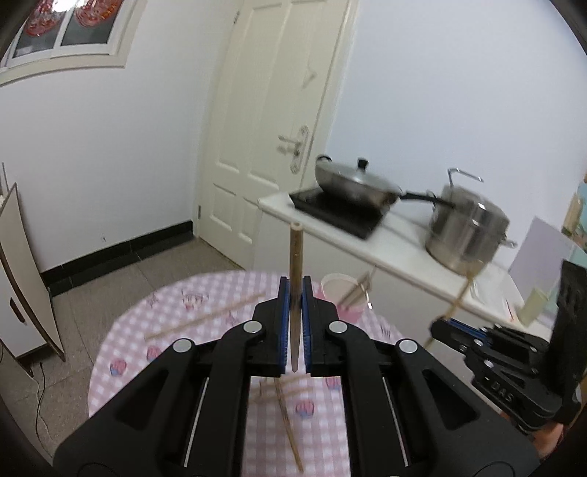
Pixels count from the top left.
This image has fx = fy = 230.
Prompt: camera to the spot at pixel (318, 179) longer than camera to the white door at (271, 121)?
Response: No

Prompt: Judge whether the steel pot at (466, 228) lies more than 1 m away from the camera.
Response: No

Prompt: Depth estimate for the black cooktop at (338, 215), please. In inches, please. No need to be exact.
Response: Somewhere near 25 in.

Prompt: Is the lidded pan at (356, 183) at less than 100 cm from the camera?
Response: Yes

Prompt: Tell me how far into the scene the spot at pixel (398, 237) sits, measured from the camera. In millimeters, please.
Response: The spot at pixel (398, 237) sits about 718 mm away.

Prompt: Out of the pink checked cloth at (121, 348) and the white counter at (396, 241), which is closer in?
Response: The pink checked cloth is closest.

